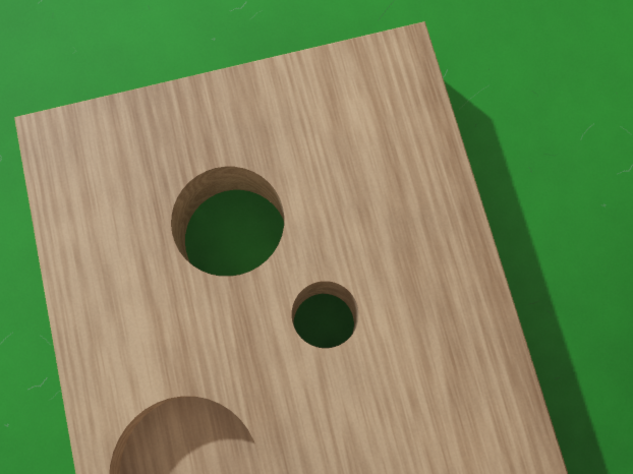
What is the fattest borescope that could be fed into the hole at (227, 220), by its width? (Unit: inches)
1.6
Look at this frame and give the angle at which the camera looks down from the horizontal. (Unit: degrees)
77
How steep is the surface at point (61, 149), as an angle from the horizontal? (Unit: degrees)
0
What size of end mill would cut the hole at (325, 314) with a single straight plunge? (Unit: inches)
0.9
